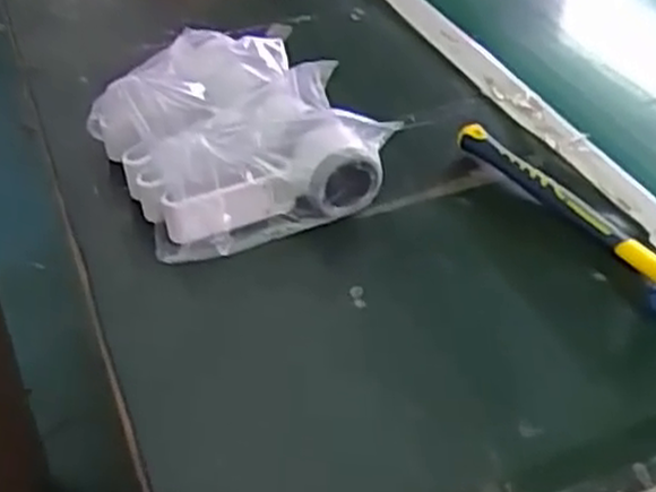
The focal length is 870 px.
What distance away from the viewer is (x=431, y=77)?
83.8 cm

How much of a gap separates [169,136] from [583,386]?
35.1cm

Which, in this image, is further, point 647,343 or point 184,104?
point 184,104

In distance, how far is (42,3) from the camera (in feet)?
3.172

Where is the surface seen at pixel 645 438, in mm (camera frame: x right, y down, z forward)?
(194, 118, 538)

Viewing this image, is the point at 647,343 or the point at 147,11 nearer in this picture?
the point at 647,343

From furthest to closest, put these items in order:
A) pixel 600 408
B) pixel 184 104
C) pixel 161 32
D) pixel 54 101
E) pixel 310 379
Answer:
pixel 161 32
pixel 54 101
pixel 184 104
pixel 310 379
pixel 600 408

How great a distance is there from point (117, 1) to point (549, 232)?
0.585m

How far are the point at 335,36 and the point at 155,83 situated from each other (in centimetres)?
29.7

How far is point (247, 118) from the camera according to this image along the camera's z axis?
688 mm

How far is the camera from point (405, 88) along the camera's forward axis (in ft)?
2.669

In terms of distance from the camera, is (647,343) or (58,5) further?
(58,5)

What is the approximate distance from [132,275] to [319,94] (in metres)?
0.212

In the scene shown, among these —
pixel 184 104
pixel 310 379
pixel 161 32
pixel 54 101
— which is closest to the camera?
pixel 310 379

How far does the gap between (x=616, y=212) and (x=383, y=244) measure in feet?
0.609

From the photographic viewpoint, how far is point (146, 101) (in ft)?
2.220

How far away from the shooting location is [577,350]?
1.918 feet

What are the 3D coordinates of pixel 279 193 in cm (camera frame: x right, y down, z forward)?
(-3.7, -4.0, 67.1)

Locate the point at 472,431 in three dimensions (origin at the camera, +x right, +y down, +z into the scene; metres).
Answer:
(0.097, 0.125, 0.589)

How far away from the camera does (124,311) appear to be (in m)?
0.644

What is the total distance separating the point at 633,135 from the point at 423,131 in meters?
1.154

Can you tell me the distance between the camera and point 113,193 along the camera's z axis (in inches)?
28.50

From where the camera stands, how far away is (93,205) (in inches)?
27.48
